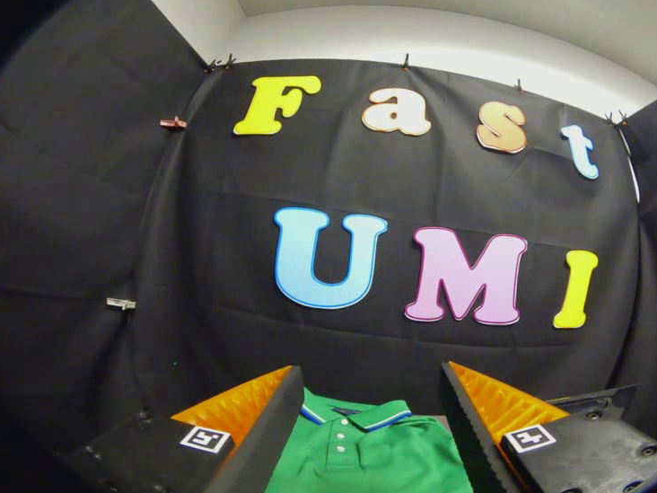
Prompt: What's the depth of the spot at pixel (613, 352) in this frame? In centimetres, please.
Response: 66.4 centimetres from the camera.

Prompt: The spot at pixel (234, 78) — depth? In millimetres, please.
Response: Roughly 1115 millimetres from the viewpoint.

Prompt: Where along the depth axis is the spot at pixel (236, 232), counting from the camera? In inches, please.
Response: Maybe 37.6 inches.

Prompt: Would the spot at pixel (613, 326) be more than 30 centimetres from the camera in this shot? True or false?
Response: true

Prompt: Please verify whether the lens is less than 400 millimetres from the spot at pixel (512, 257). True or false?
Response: false

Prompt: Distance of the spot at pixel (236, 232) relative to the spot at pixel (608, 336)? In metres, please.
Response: Around 1.458 metres.

